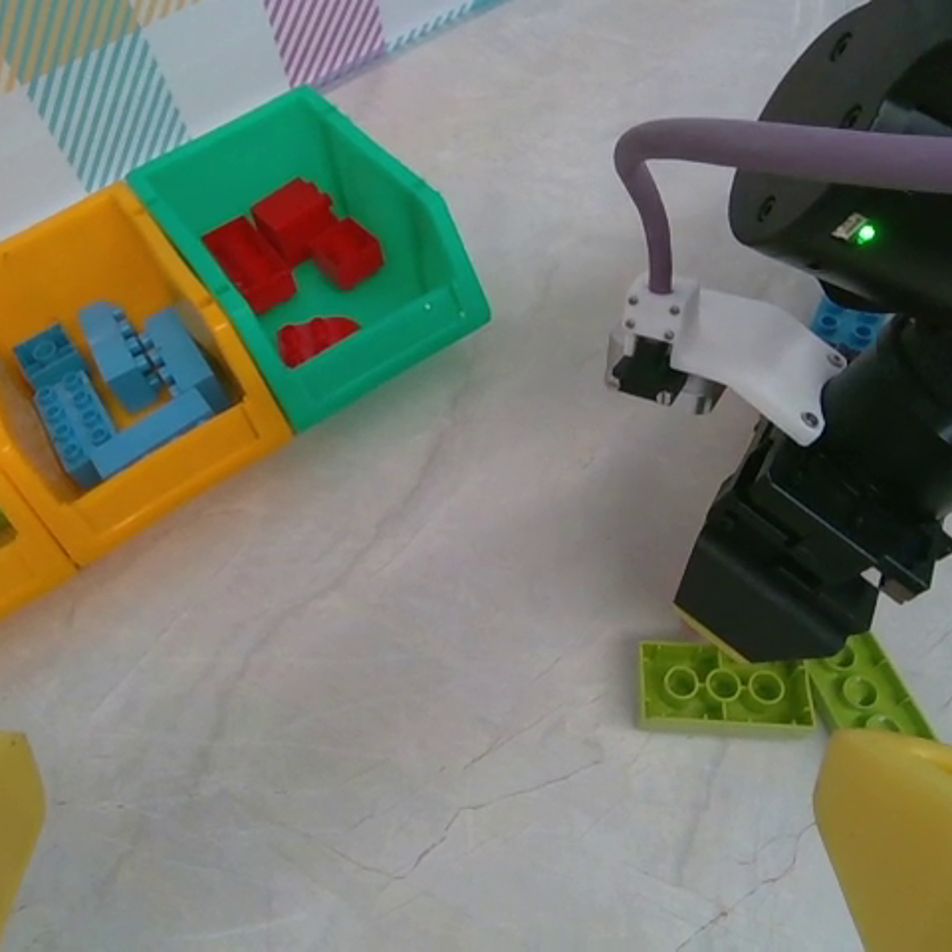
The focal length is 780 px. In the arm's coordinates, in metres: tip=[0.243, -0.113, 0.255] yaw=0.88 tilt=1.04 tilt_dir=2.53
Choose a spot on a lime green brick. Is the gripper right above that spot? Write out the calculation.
Lime green brick: pixel (857, 685)
Spot straight below the gripper: (513, 918)
Error right in the image ≈ 0.143 m
Error up in the image ≈ 0.078 m
Image right, in the arm's axes = (cos(yaw), sin(yaw)) = (cos(0.88), sin(0.88)) = (0.637, 0.771)
Image up, in the arm's axes = (-sin(yaw), cos(yaw)) = (-0.771, 0.637)
Move = error right × image right + error up × image up = 0.143 × (0.637, 0.771) + 0.078 × (-0.771, 0.637) = (0.031, 0.160) m
New position = tip + move = (0.243, -0.113) + (0.031, 0.160) = (0.274, 0.047) m
Distance to move = √(0.031² + 0.160²) = 0.163 m
Lined up (within 0.02 m)? 0.163 ≥ 0.02, so no
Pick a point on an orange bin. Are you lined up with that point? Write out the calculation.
Orange bin: pixel (100, 248)
Spot straight below the gripper: (513, 918)
Error right in the image ≈ -0.208 m
Error up in the image ≈ 0.330 m
Image right, in the arm's axes = (cos(yaw), sin(yaw)) = (cos(0.88), sin(0.88)) = (0.637, 0.771)
Image up, in the arm's axes = (-sin(yaw), cos(yaw)) = (-0.771, 0.637)
Move = error right × image right + error up × image up = -0.208 × (0.637, 0.771) + 0.330 × (-0.771, 0.637) = (-0.387, 0.050) m
New position = tip + move = (0.243, -0.113) + (-0.387, 0.050) = (-0.144, -0.063) m
Distance to move = √((-0.387)² + 0.050²) = 0.390 m
Lined up (within 0.02 m)? 0.390 ≥ 0.02, so no
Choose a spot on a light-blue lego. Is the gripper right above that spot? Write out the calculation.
Light-blue lego: pixel (46, 356)
Spot straight below the gripper: (513, 918)
Error right in the image ≈ -0.245 m
Error up in the image ≈ 0.282 m
Image right, in the arm's axes = (cos(yaw), sin(yaw)) = (cos(0.88), sin(0.88)) = (0.637, 0.771)
Image up, in the arm's axes = (-sin(yaw), cos(yaw)) = (-0.771, 0.637)
Move = error right × image right + error up × image up = -0.245 × (0.637, 0.771) + 0.282 × (-0.771, 0.637) = (-0.373, -0.009) m
New position = tip + move = (0.243, -0.113) + (-0.373, -0.009) = (-0.130, -0.122) m
Distance to move = √((-0.373)² + (-0.009)²) = 0.373 m
Lined up (within 0.02 m)? 0.373 ≥ 0.02, so no
